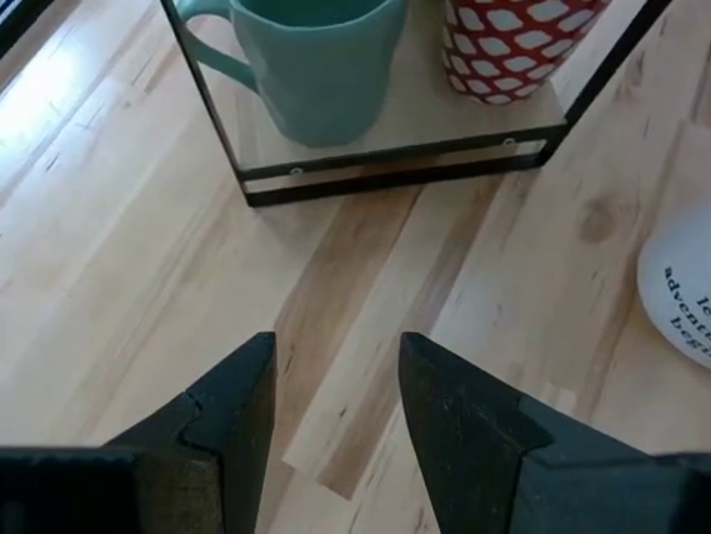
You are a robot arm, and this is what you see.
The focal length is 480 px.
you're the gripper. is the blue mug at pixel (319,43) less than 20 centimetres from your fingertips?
yes

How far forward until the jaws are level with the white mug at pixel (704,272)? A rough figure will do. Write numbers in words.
twelve centimetres

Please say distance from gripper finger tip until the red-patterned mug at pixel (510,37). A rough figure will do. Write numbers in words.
twenty centimetres

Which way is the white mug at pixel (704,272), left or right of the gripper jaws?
right

